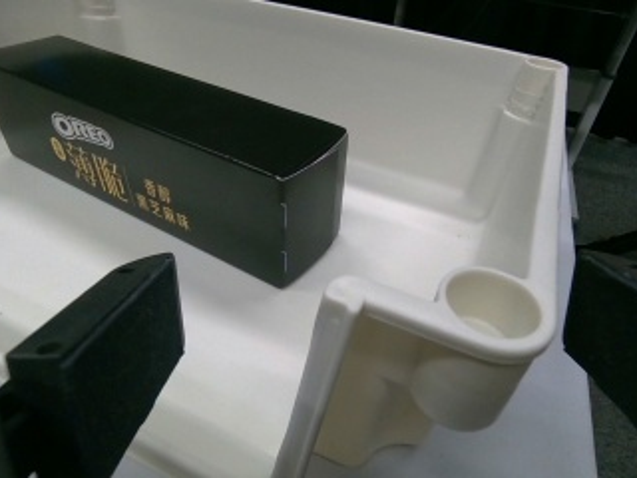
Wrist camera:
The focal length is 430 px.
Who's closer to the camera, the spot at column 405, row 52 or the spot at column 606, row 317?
The spot at column 606, row 317
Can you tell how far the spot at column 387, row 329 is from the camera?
0.075 metres
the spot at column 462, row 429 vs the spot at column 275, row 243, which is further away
The spot at column 275, row 243
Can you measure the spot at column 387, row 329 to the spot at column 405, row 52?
0.192 metres
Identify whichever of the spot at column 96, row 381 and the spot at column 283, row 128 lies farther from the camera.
The spot at column 283, row 128
